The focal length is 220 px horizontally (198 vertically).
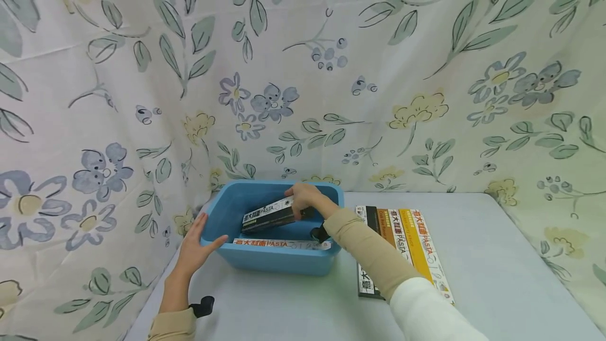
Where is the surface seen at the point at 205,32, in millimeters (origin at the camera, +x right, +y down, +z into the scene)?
(-195, -306, 441)

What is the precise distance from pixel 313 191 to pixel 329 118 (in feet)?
0.783

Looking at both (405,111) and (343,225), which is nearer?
(343,225)

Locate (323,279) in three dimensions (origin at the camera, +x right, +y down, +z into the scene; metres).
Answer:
(0.052, 0.314, 0.574)

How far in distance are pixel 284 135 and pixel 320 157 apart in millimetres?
142

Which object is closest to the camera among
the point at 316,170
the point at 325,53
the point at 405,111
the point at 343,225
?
the point at 343,225

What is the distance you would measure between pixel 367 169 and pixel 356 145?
11.3 cm

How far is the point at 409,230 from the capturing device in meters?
0.627

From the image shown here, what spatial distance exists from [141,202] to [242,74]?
1.276 feet

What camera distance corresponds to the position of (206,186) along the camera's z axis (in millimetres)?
777

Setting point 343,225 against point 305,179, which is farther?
point 305,179

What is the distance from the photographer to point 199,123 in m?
0.570

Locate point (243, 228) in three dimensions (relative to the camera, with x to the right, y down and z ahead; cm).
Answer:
(-18.2, 19.4, 66.8)

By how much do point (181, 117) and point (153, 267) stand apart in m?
0.441

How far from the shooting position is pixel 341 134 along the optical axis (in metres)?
0.620

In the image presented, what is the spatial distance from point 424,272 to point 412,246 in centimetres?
7.4

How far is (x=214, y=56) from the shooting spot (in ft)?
1.581

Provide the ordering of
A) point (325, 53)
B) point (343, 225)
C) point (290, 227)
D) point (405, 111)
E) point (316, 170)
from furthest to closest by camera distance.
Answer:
point (316, 170) → point (290, 227) → point (405, 111) → point (325, 53) → point (343, 225)

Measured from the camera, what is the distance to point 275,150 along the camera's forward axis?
0.663 metres

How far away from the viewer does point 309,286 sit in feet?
1.847

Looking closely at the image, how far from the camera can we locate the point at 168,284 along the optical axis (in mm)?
413

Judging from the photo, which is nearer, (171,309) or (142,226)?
(171,309)

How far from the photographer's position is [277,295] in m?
0.555
